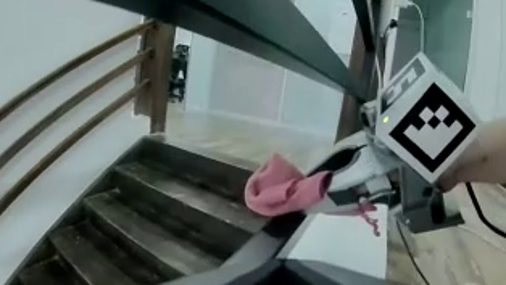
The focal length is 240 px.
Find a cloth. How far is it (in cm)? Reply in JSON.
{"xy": [276, 190], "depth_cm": 23.0}
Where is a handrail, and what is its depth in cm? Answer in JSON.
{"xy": [126, 99], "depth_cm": 126.2}
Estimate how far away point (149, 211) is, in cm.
108.1
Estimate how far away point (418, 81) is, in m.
0.153
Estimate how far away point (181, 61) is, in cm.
382.1
